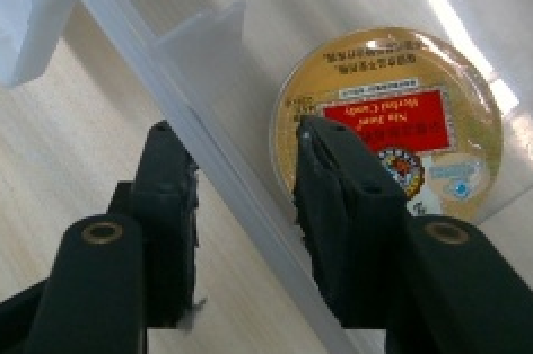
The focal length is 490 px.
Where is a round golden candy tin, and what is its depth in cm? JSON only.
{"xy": [387, 80], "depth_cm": 15.0}
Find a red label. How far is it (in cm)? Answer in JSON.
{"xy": [403, 120], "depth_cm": 14.9}
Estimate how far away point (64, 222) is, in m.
0.180
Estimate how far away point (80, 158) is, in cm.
18.1
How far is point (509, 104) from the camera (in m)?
0.174
